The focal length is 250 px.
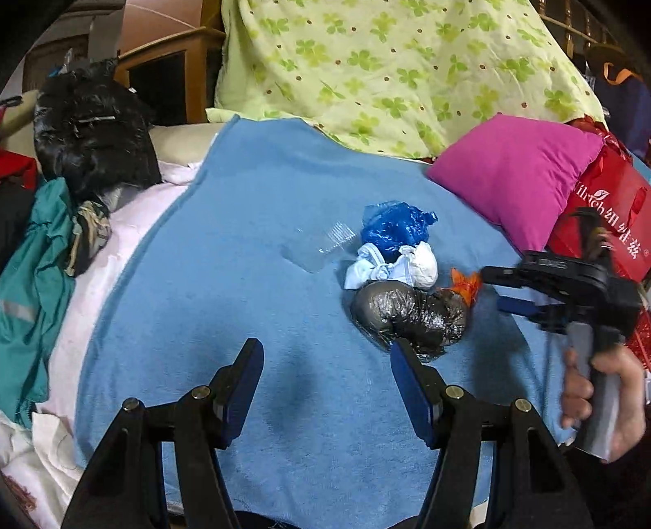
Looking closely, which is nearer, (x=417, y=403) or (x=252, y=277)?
(x=417, y=403)

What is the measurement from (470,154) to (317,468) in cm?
63.7

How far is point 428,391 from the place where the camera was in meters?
0.075

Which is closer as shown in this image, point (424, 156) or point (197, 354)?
point (197, 354)

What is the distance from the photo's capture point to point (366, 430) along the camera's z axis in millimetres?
175

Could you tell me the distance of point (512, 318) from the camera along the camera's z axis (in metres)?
0.270

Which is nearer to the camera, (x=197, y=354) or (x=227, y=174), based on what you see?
(x=197, y=354)

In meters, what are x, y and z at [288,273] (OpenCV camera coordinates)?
(-0.044, 0.010, 0.300)

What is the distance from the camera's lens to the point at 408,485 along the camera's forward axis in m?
0.137

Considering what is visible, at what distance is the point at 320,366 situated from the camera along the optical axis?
216 millimetres

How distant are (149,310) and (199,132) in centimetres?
61.0

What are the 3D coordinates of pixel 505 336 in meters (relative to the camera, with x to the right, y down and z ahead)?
(0.229, 0.087, 0.249)

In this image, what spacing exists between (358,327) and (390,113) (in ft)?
2.842

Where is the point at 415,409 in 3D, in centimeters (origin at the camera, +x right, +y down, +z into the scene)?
(3.3, 5.3, 7.7)

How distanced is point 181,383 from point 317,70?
0.993 metres

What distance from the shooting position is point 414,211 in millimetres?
302

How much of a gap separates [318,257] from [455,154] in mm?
468

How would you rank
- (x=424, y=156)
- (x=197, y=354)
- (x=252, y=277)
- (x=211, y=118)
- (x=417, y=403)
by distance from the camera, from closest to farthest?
1. (x=417, y=403)
2. (x=197, y=354)
3. (x=252, y=277)
4. (x=211, y=118)
5. (x=424, y=156)

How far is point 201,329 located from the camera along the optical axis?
23.1cm

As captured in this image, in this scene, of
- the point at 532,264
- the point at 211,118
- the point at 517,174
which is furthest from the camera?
the point at 211,118

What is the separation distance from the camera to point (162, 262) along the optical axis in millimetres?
293

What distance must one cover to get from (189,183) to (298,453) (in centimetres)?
53.8

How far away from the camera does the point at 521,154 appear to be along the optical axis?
37.2 cm
